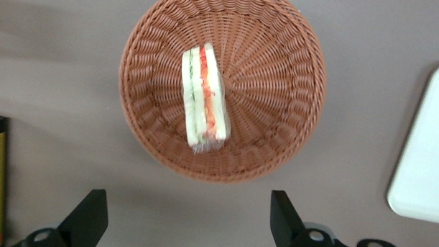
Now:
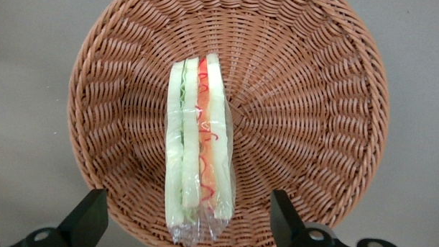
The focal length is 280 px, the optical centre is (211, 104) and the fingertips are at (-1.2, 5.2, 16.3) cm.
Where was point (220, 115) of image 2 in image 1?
[215, 80]
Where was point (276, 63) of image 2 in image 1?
[252, 44]
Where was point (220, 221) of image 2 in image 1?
[219, 140]
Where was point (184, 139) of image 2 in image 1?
[194, 97]
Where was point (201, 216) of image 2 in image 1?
[208, 138]
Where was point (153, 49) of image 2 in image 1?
[169, 44]
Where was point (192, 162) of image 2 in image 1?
[201, 110]
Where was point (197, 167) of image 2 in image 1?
[203, 112]
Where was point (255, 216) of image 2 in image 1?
[249, 151]
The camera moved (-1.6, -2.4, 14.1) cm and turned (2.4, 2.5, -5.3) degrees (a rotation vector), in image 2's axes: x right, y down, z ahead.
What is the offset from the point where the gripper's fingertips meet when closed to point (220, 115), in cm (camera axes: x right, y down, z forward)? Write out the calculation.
In image 1: (215, 80)
Lens distortion: small
Corrected for the turn = (215, 80) rotated by (-2.4, -2.5, 5.3) degrees = (204, 92)
Parallax in y = 92 - 115 = -23 px
Pixels from centre = 92 - 104 = -12 px
Depth = (focal length * move down - pixels from centre * move ahead) / parallax = (280 * (-2.4) - (-12) * 14.1) / (-23) = (-672 - (-169.2)) / (-23) = -502.8 / (-23) = 21.9 cm
Right of the camera = (x - centre x) * depth / focal length = (220 - 211) * 21.9 / 280 = 0.7 cm
Down from the camera = (y - centre y) * depth / focal length = (115 - 104) * 21.9 / 280 = 0.9 cm
From the fingertips = (right, down, depth) - fingertips = (0.7, 0.9, 21.9) - (-1.2, 5.2, 16.3) = (1.9, -4.3, 5.6) cm
Is that point where the fingertips would close? no
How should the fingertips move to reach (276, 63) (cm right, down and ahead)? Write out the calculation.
In image 1: (252, 44)
Lens distortion: small
Corrected for the turn = (252, 44) rotated by (-2.4, -2.5, 5.3) degrees = (244, 60)
Parallax in x = 244 - 276 = -32 px
Pixels from centre = 244 - 211 = 33 px
Depth = (focal length * move right - pixels from centre * move ahead) / parallax = (280 * (-1.6) - 33 * 14.1) / (-32) = (-448 - 465.3) / (-32) = -913.3 / (-32) = 28.5 cm
Right of the camera = (x - centre x) * depth / focal length = (276 - 211) * 28.5 / 280 = 6.6 cm
Down from the camera = (y - centre y) * depth / focal length = (63 - 104) * 28.5 / 280 = -4.2 cm
From the fingertips = (right, down, depth) - fingertips = (6.6, -4.2, 28.5) - (-1.2, 5.2, 16.3) = (7.8, -9.4, 12.2) cm
Is that point where the fingertips would close? no
